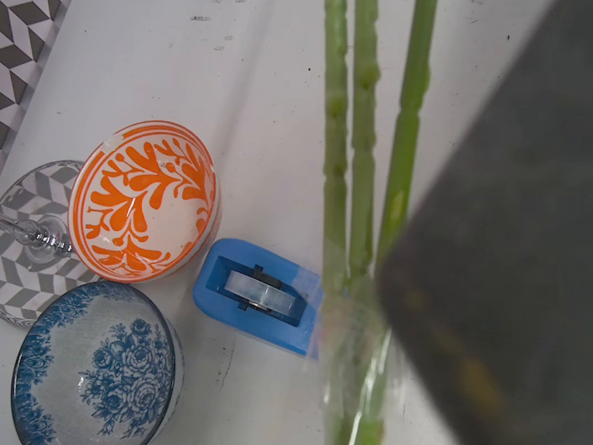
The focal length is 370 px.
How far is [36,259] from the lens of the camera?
339 millimetres

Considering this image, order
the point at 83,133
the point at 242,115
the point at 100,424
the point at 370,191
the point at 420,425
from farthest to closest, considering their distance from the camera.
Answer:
1. the point at 83,133
2. the point at 242,115
3. the point at 100,424
4. the point at 420,425
5. the point at 370,191

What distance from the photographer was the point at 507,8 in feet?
1.058

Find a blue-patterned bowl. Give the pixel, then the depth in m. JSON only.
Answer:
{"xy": [97, 377], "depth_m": 0.278}

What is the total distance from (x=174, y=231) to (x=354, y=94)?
25.1 centimetres

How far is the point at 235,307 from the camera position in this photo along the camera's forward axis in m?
0.251

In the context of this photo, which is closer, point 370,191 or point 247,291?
point 370,191

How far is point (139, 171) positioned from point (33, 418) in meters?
0.180

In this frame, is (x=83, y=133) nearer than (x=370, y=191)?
No

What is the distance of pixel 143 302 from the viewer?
0.873 ft

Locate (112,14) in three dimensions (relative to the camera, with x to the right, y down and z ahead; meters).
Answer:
(-0.189, -0.197, 0.443)

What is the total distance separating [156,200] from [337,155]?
26.3 cm

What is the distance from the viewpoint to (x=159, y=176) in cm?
31.0

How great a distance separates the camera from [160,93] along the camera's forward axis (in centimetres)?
39.3

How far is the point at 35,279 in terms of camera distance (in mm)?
336

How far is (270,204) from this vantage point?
0.317 m

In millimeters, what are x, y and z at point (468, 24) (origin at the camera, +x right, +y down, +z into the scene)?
(145, -151, 327)

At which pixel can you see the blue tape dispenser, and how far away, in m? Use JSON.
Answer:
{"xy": [255, 298], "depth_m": 0.243}

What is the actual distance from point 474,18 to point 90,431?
427 mm

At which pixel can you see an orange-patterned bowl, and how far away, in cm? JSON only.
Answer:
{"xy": [144, 199], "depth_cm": 30.8}
